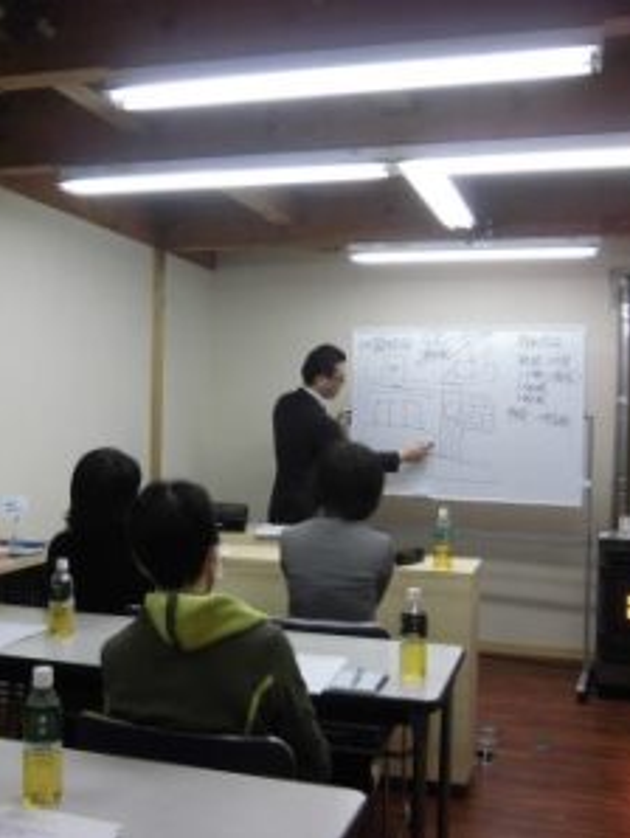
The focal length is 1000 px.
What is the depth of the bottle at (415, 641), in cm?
262.4
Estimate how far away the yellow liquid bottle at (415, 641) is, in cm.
262.4
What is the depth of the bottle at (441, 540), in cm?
388.6
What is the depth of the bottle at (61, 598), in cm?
284.8
